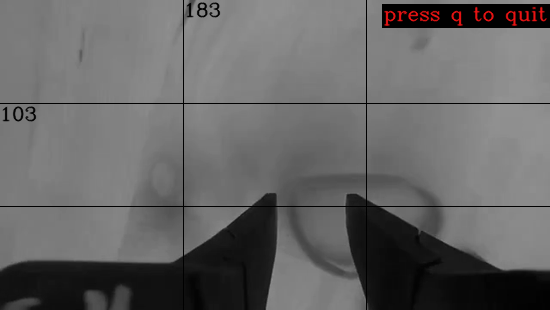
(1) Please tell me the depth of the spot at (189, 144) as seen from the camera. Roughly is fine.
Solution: Looks like 119 mm.
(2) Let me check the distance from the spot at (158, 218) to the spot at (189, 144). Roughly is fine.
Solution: Around 38 mm, point to point.
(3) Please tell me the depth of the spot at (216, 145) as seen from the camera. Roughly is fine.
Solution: Estimated at 119 mm.
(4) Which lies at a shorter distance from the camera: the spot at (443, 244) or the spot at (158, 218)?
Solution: The spot at (443, 244) is closer.
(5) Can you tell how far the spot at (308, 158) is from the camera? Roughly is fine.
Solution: Looks like 120 mm.
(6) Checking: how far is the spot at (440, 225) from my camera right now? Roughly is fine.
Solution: About 126 mm.
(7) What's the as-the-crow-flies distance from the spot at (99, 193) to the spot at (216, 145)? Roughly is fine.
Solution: Approximately 58 mm.
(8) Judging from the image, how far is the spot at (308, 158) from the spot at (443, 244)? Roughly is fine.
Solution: Looks like 63 mm.
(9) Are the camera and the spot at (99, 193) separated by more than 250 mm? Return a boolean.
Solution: false
